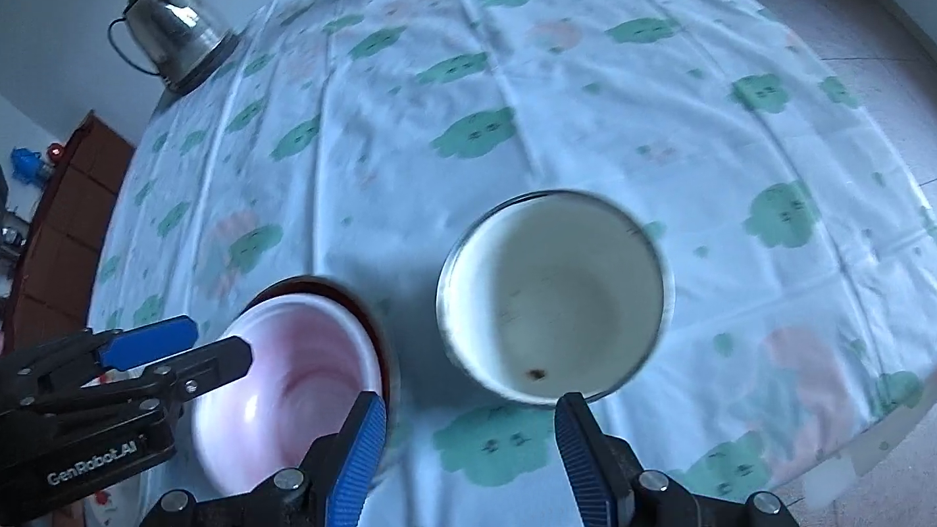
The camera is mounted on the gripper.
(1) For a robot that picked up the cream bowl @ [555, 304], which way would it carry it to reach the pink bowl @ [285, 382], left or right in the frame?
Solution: left
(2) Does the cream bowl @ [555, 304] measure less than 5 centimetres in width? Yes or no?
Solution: no
